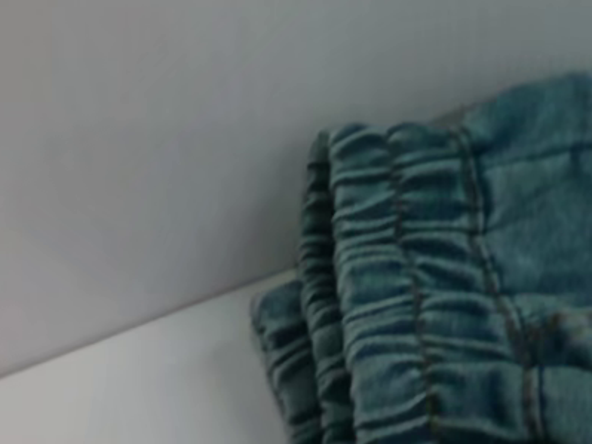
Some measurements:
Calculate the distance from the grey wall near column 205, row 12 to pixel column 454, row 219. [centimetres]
10

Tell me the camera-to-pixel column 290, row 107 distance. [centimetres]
27

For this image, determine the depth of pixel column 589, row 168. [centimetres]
30

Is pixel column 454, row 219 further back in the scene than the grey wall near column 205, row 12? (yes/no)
Yes.

